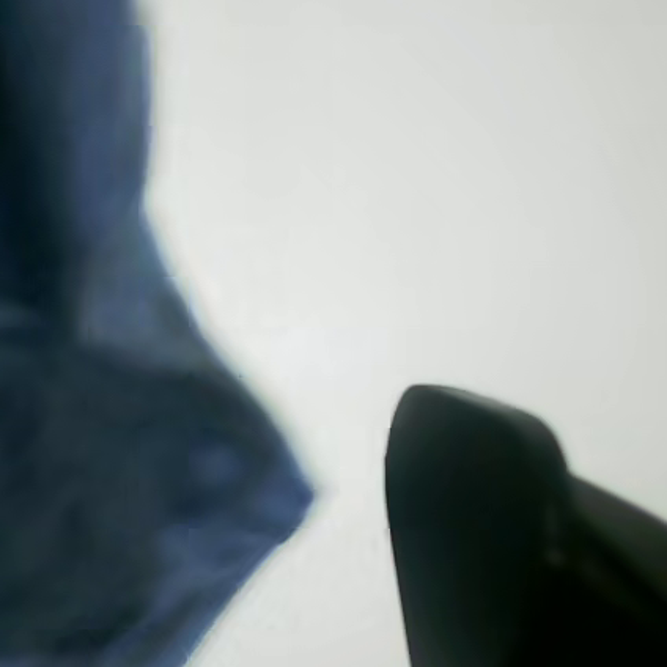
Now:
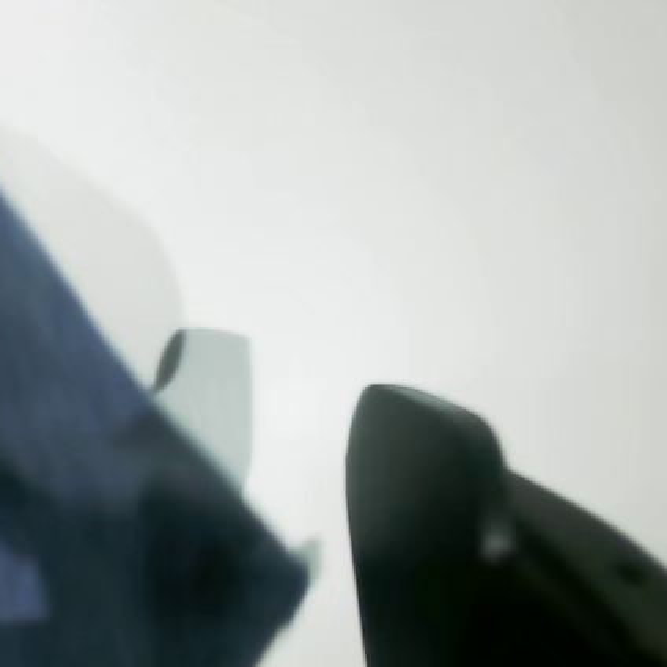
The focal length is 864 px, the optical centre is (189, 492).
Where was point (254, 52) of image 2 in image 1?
[342, 6]
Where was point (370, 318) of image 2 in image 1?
[381, 262]
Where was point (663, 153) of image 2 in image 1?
[617, 169]
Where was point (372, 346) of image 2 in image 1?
[378, 287]
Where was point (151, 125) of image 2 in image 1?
[252, 50]
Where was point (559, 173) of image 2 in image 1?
[542, 168]
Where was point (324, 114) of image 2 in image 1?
[384, 73]
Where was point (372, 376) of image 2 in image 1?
[372, 314]
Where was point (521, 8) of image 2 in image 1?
[542, 20]
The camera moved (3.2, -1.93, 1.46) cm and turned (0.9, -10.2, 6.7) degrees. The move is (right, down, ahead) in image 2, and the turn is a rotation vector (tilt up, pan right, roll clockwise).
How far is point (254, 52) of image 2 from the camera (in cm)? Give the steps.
Same point in image 1: (342, 6)
Lens distortion: small
Without the rotation = (342, 6) rotated by (-0.9, 10.2, -6.7) degrees = (445, -21)
Parallax in x = 445 - 254 = 191 px
Pixels from centre = 445 - 189 = 256 px
Depth = (focal length × move right - pixels from centre × move ahead) / parallax = (864 × 3.2 - 256 × 1.46) / 191 = (2764.8 - 373.76) / 191 = 2391.04 / 191 = 12.5 cm
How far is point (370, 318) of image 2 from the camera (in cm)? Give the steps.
Same point in image 1: (381, 262)
Lens distortion: small
Without the rotation = (381, 262) rotated by (-0.9, 10.2, -6.7) degrees = (520, 233)
Parallax in x = 520 - 370 = 150 px
Pixels from centre = 520 - 189 = 331 px
Depth = (focal length × move right - pixels from centre × move ahead) / parallax = (864 × 3.2 - 331 × 1.46) / 150 = (2764.8 - 483.26) / 150 = 2281.54 / 150 = 15.2 cm
